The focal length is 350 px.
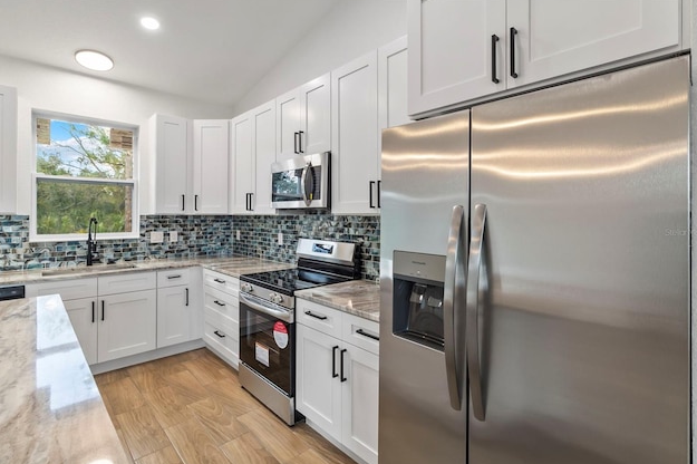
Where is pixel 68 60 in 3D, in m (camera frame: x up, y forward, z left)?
(1.53, 3.09, 2.51)

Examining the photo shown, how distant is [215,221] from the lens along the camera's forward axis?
4.21 metres

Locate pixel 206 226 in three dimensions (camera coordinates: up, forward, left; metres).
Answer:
(0.06, 4.14, 1.70)

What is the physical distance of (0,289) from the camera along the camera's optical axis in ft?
8.19

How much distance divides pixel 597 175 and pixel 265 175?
8.65 ft

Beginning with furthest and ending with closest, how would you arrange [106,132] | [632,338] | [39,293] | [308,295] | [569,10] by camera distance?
[106,132] → [39,293] → [308,295] → [569,10] → [632,338]

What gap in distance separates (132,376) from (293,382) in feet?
5.71

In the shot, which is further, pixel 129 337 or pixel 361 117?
pixel 129 337

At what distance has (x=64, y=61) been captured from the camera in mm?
3095

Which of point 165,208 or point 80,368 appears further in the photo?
point 165,208

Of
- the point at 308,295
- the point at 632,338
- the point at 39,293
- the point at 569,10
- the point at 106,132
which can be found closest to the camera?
the point at 632,338

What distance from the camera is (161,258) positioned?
380cm

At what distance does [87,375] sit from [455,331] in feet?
3.74

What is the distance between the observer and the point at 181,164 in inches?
144

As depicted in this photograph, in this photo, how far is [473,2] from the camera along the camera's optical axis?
4.31 ft

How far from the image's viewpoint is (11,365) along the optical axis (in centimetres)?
106

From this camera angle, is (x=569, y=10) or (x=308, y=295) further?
(x=308, y=295)

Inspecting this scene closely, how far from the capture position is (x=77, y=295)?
286cm

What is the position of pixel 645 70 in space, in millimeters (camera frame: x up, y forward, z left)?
(412, 883, -758)

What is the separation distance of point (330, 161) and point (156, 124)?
7.18ft

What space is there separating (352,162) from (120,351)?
8.85 feet

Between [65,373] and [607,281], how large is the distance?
1.55 metres

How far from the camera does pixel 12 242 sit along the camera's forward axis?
9.78ft
